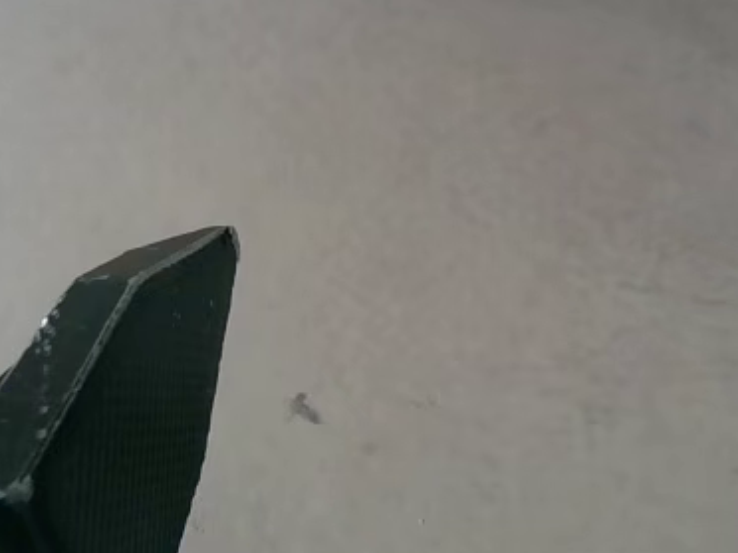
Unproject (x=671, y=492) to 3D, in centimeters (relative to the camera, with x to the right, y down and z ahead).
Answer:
(7.0, 5.0, 18.0)

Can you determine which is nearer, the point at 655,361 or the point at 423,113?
the point at 655,361

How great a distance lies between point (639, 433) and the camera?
7.49 inches

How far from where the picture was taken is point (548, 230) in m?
0.231

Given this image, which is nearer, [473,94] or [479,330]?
[479,330]

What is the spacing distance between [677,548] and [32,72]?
25.0 cm

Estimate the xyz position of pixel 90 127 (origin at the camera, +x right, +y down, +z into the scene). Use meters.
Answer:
(-0.089, -0.048, 0.257)

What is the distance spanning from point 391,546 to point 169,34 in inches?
7.99

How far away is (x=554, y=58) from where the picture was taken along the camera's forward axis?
0.922 ft

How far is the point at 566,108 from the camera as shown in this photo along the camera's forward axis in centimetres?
26.5

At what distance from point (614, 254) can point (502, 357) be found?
0.169 feet

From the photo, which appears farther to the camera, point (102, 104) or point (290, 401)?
point (102, 104)

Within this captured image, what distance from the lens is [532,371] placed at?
20.1 centimetres

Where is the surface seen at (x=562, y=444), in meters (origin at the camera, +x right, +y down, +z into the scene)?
(0.047, 0.040, 0.188)

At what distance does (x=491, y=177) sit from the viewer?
0.803 feet

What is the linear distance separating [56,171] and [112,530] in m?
0.196

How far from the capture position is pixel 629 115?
0.263m

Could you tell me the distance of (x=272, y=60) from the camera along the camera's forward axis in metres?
0.281

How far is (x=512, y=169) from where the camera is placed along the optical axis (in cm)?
24.7

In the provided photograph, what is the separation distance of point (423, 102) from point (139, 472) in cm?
20.9

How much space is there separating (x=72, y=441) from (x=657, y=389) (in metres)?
0.165
